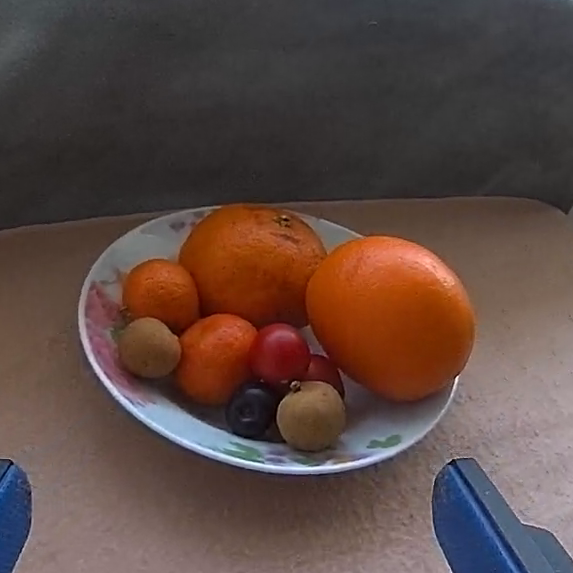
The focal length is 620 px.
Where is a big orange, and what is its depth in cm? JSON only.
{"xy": [391, 311], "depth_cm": 23.9}
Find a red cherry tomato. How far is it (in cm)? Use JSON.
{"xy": [280, 356], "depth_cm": 25.0}
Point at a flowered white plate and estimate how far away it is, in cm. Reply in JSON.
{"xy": [380, 429], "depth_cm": 25.1}
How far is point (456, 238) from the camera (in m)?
0.404
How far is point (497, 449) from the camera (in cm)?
27.2
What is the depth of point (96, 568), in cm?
20.8
